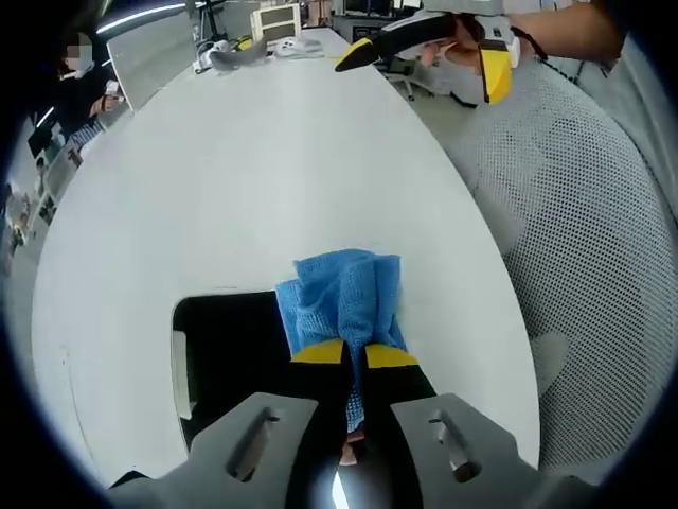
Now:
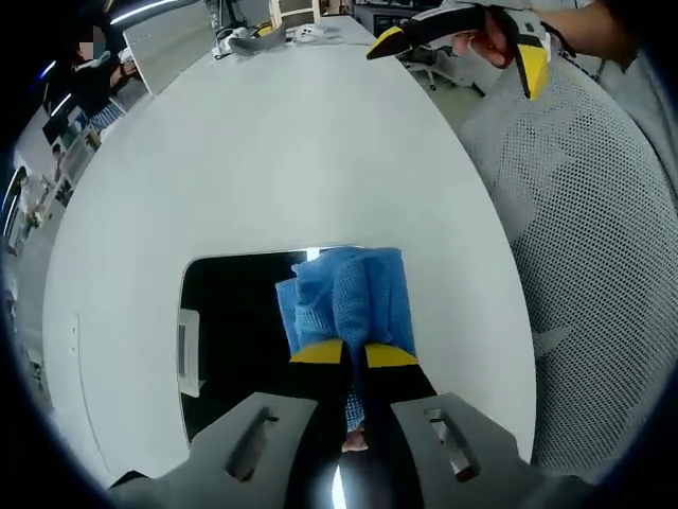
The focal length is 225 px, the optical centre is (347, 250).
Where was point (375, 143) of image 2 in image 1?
[358, 156]
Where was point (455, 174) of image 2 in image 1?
[439, 184]
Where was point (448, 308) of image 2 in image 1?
[442, 319]
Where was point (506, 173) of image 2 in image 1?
[491, 180]
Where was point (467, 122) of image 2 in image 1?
[450, 131]
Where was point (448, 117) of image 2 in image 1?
[427, 126]
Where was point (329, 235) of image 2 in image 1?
hidden
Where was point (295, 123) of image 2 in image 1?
[276, 138]
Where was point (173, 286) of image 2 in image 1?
[158, 310]
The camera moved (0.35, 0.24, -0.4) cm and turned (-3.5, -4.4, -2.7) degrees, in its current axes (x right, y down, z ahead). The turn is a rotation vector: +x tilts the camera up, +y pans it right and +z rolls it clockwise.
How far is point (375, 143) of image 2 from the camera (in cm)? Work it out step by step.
In image 1: (358, 156)
Lens distortion: too large to triangulate
Depth ≈ 20.7 cm
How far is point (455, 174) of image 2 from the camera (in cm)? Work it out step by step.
In image 1: (439, 184)
Lens distortion: too large to triangulate
Depth ≈ 18.6 cm
